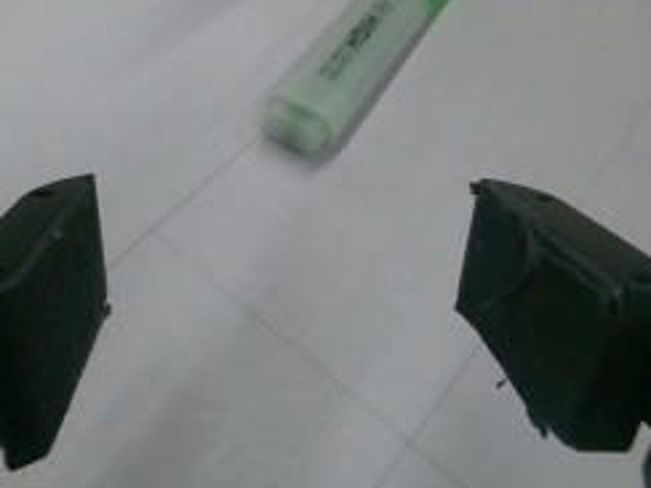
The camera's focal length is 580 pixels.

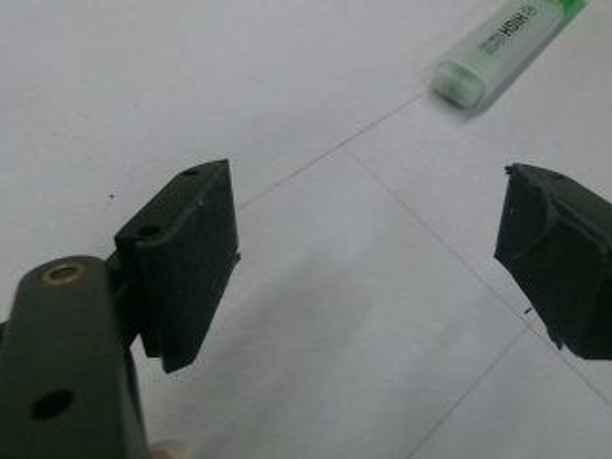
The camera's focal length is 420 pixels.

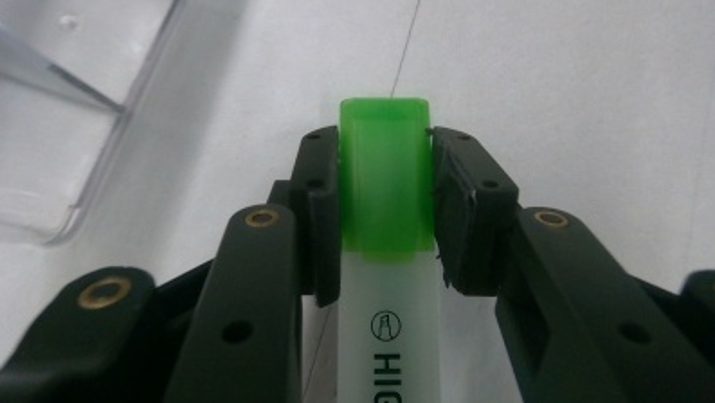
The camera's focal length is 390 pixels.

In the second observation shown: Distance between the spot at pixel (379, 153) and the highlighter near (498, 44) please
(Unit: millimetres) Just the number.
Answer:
72
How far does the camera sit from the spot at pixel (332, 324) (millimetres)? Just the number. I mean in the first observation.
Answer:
162
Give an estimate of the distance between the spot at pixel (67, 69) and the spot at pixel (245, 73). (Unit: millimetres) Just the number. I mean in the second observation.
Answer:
73
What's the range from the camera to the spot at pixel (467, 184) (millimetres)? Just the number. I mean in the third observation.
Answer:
81
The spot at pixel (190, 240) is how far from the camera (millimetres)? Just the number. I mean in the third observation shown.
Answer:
110
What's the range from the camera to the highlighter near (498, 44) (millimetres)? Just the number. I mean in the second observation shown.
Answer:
169
